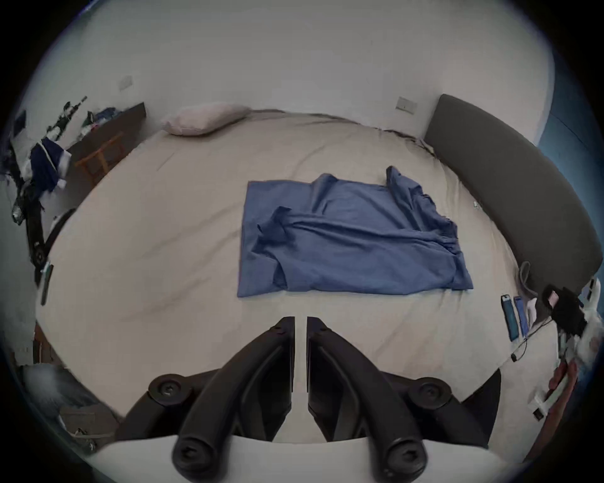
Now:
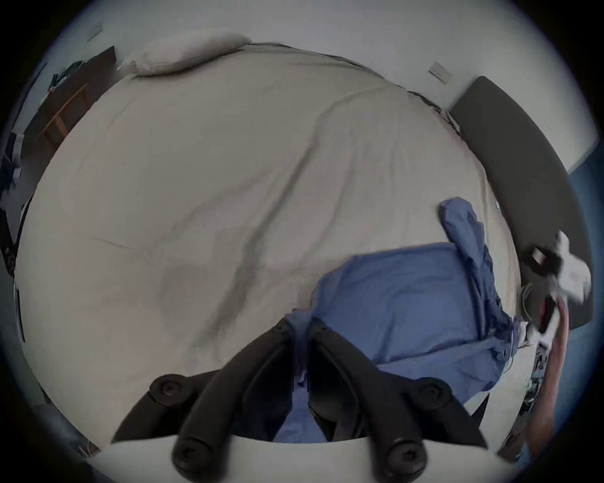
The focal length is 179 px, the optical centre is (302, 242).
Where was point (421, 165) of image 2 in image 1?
[377, 182]
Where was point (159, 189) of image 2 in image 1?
[205, 202]
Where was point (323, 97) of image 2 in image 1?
[304, 149]
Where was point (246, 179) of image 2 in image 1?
[254, 197]
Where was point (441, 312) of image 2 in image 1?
[393, 266]
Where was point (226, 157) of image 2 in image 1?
[243, 187]
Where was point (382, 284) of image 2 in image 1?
[334, 243]
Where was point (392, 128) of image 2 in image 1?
[355, 161]
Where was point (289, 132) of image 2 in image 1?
[280, 173]
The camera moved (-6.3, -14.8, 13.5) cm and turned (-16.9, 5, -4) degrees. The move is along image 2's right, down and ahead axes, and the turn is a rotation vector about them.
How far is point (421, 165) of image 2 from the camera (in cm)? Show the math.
Same point in image 1: (377, 182)
Lens distortion: too large to triangulate
Depth by eye ~ 33.9 cm
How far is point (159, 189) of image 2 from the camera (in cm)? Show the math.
Same point in image 1: (205, 202)
Lens distortion: too large to triangulate
Depth by eye ~ 18.3 cm
